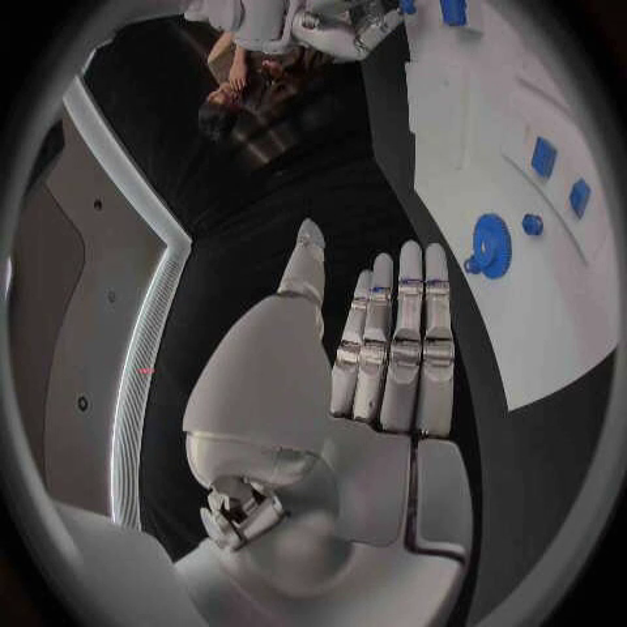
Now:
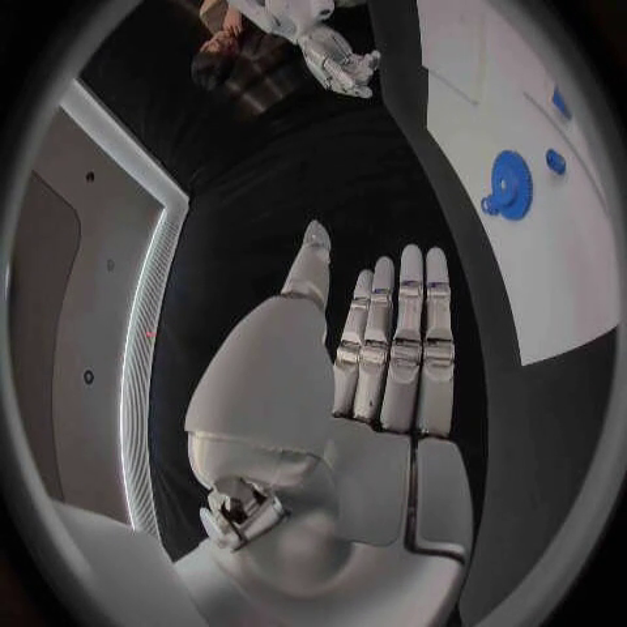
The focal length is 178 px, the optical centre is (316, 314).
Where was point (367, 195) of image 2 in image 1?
[361, 248]
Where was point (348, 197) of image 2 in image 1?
[342, 251]
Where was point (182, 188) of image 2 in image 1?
[185, 230]
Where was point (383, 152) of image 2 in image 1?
[376, 204]
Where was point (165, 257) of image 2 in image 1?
[165, 295]
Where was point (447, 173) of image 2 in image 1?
[433, 231]
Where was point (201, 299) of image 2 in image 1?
[199, 342]
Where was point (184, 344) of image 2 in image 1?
[180, 384]
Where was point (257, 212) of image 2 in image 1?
[257, 261]
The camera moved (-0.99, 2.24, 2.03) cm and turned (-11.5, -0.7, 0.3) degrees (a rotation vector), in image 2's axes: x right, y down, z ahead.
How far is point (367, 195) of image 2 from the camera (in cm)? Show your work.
In image 1: (361, 248)
Lens distortion: too large to triangulate
Depth ≈ 71.3 cm
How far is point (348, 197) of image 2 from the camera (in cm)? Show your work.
In image 1: (342, 251)
Lens distortion: too large to triangulate
Depth ≈ 74.6 cm
